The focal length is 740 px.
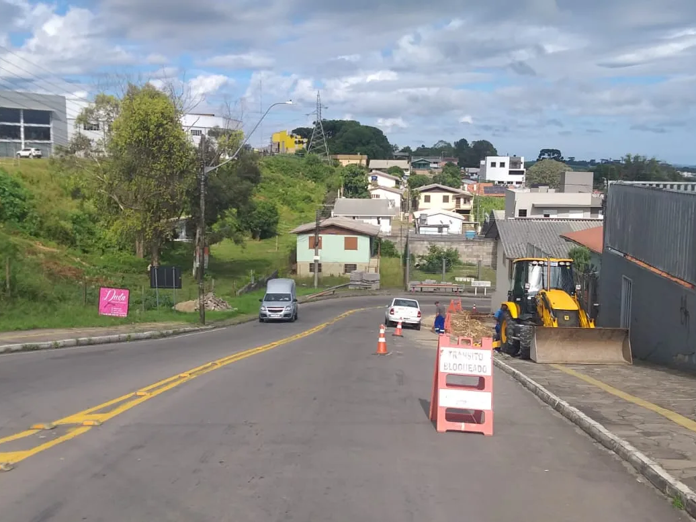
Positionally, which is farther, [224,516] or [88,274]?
[88,274]

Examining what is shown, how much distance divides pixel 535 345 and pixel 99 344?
12.7 m

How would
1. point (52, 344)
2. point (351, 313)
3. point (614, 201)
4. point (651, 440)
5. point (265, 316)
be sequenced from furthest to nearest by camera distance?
point (351, 313)
point (265, 316)
point (614, 201)
point (52, 344)
point (651, 440)

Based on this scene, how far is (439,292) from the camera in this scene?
64478 mm

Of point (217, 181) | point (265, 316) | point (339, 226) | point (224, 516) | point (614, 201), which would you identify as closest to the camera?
point (224, 516)

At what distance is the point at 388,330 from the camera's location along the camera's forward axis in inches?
1305

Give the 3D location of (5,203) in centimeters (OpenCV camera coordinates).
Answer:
(-2172, -362, 4700)

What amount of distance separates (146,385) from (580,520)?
8.81 m

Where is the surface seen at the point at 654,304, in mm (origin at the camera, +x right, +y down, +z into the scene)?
(7982, 1137, 19228)

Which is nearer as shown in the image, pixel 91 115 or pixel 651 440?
pixel 651 440

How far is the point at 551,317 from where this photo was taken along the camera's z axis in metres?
20.0

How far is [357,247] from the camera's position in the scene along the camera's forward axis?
228ft

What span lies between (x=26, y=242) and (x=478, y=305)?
30.7 metres

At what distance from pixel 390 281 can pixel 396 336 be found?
1610 inches

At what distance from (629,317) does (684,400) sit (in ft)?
36.4

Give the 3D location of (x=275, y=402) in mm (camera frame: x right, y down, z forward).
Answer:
(-1133, 2225, 11612)

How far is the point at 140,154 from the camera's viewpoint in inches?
1777

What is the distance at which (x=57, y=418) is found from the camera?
10011 mm

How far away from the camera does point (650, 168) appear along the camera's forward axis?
180 ft

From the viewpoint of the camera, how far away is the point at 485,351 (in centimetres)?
985

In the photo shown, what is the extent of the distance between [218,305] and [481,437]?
31.9 m

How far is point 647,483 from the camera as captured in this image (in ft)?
24.2

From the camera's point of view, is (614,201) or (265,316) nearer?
(614,201)
